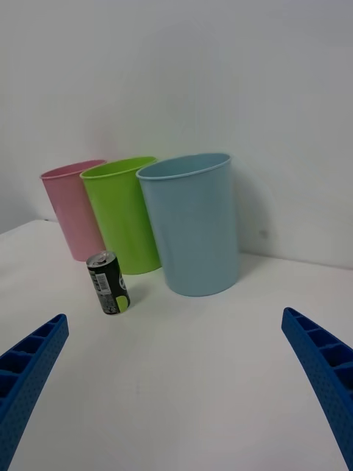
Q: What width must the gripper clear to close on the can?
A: Approximately 4.9cm.
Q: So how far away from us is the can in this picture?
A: Approximately 48.6cm.
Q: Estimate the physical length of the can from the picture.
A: Approximately 11.2cm.
